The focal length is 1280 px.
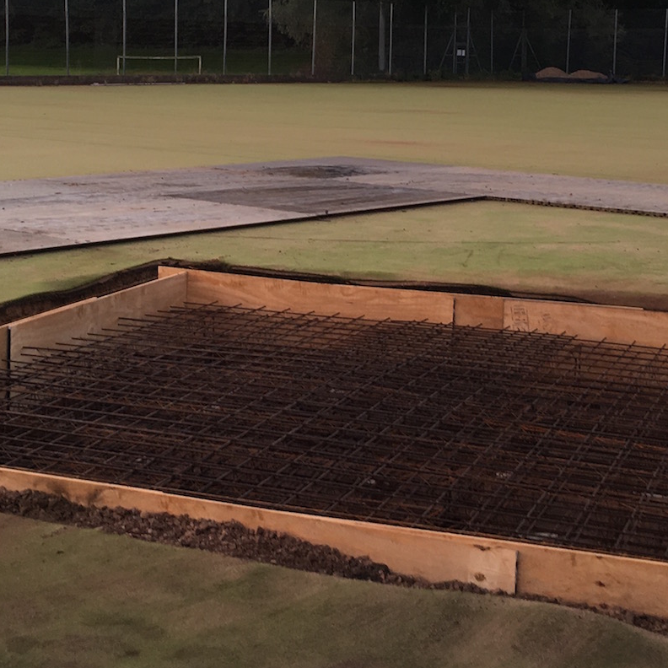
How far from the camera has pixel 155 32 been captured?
36134 millimetres

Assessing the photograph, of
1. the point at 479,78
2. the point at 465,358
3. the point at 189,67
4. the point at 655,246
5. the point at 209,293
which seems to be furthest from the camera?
the point at 479,78

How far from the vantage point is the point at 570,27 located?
147 ft

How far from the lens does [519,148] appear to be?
16.0m

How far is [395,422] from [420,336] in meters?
1.30

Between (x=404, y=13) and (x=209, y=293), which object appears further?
(x=404, y=13)

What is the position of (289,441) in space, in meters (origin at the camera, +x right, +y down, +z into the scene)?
(-0.15, 0.36, 4.37)

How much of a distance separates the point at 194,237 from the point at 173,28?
29941 millimetres

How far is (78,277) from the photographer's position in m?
6.50

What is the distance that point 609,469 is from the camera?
410cm

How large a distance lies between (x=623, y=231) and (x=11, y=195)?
450 cm

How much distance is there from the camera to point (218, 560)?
3.09m

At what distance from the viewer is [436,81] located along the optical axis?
42.0 m

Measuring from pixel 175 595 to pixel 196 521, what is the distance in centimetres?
46

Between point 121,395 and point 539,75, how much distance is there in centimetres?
4131

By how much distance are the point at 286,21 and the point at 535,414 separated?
36542mm

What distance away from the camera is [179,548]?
10.4 feet

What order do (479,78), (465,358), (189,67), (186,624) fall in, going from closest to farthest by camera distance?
(186,624) → (465,358) → (189,67) → (479,78)

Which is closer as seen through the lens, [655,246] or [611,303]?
[611,303]

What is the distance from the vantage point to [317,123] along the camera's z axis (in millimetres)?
19927

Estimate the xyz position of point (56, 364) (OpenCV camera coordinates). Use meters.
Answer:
(-1.13, 0.12, 5.21)

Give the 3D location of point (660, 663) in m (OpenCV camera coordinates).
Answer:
(0.65, 0.65, 2.66)

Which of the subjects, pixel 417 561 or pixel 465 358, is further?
pixel 465 358
